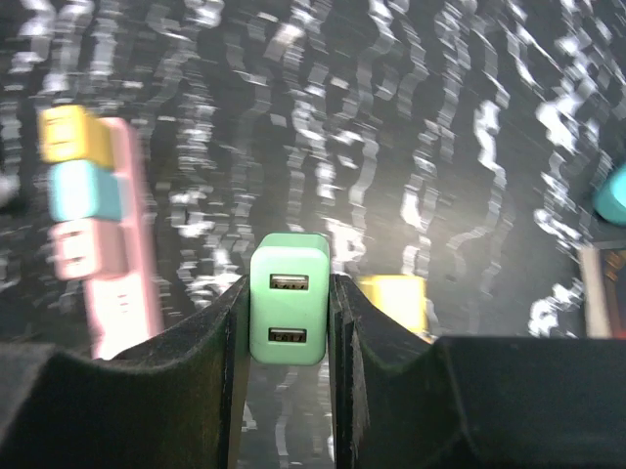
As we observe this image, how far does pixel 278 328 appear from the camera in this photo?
0.13 m

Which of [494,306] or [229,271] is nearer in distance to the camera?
[494,306]

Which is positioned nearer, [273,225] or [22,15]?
[273,225]

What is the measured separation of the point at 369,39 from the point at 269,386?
0.973ft

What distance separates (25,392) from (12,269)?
1.326ft

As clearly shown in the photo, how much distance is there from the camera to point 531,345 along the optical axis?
34 millimetres

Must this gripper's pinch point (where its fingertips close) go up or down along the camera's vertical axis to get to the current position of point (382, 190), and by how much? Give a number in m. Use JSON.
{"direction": "up", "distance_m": 0.055}

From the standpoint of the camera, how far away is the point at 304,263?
120 mm

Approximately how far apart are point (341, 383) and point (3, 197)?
0.40m

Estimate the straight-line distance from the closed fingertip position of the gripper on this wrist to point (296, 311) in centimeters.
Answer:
2.7

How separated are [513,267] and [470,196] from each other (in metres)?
0.06

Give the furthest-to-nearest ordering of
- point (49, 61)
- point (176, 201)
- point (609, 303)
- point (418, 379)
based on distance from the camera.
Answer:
point (49, 61) → point (176, 201) → point (609, 303) → point (418, 379)

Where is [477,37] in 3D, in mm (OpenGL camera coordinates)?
(132, 162, -307)

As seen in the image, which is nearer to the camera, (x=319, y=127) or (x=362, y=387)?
(x=362, y=387)

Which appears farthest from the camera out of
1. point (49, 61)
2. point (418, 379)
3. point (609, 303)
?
point (49, 61)

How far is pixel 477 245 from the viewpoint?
0.962ft

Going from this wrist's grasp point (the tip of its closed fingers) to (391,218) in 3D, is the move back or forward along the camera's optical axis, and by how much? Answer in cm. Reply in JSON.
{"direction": "forward", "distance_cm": 15.5}

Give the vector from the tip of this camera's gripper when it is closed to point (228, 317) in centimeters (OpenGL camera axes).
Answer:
(-1.5, -0.4, 4.7)

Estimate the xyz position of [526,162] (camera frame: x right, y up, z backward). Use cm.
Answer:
(16.4, 5.8, -29.3)

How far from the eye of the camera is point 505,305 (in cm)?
28.7

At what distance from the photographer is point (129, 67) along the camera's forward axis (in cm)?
35.0

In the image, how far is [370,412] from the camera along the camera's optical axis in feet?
0.22

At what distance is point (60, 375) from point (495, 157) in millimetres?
317

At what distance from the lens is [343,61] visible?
321mm

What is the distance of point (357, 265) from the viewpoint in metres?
0.30

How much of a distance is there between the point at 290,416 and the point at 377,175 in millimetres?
204

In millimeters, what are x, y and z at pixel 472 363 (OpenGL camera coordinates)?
(14, -11, -35)
